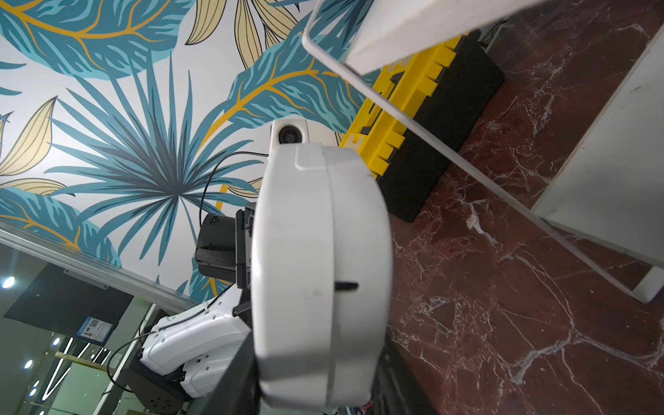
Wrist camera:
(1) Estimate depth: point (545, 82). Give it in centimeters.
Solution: The camera is 43.6 centimeters from point (545, 82).
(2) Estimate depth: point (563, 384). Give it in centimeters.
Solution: The camera is 27.6 centimeters from point (563, 384).
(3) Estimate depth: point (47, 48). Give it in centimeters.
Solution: The camera is 45.3 centimeters from point (47, 48).
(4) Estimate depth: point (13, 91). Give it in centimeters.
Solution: The camera is 46.1 centimeters from point (13, 91).
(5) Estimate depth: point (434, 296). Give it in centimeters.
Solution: The camera is 44.2 centimeters from point (434, 296).
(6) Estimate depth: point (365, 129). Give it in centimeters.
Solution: The camera is 53.3 centimeters from point (365, 129).
